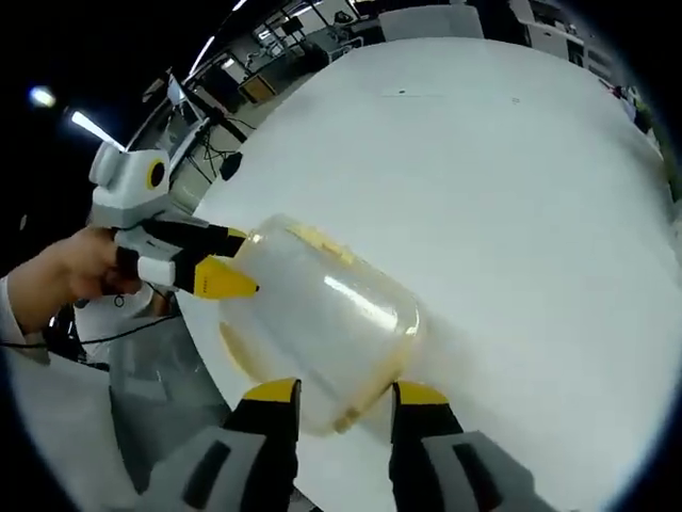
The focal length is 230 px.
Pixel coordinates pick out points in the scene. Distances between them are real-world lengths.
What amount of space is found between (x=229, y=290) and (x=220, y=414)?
25.4cm

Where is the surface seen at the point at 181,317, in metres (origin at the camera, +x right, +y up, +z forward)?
(-0.351, -0.100, 0.390)

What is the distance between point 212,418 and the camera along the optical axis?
243 millimetres

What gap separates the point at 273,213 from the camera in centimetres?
33.2

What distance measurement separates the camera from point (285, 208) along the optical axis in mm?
322

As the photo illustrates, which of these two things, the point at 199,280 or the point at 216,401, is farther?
the point at 216,401

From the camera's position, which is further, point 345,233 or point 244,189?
point 244,189

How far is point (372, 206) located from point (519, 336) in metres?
0.20

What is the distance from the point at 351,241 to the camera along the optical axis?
241 mm

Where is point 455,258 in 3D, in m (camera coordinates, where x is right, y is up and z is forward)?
(0.100, 0.011, 0.182)

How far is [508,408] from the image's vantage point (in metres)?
0.12

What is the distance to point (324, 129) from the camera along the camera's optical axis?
1.209ft

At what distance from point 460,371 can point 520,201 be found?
17.2 cm

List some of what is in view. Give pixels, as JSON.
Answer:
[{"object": "container", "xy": [325, 326]}]

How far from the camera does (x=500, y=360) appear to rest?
0.442ft

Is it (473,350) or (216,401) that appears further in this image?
(216,401)

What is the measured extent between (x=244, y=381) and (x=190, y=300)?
0.25 metres

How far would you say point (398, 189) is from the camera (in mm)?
238
